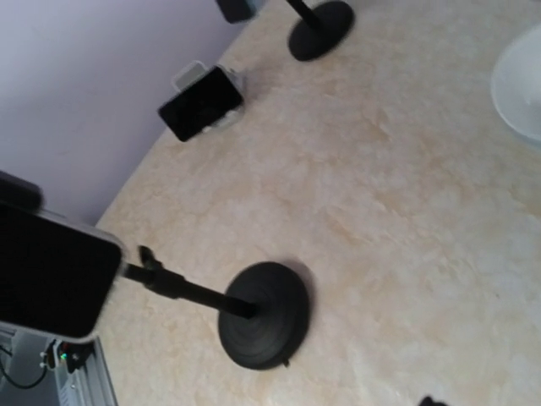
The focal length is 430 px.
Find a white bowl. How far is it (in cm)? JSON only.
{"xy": [516, 86], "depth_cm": 31.9}
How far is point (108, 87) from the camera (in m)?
0.78
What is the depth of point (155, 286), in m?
0.31
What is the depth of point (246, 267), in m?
0.50
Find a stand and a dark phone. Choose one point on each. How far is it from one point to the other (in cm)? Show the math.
Stand: pixel (324, 25), depth ~ 60.1 cm
Dark phone: pixel (207, 101), depth ~ 64.2 cm
Offset across the image ~ 20.3 cm
Depth offset = 64.2 - 60.1 = 4.1 cm
Distance = sqrt(offset across the image**2 + depth offset**2) = sqrt(20.3**2 + 4.1**2) = 20.7 cm
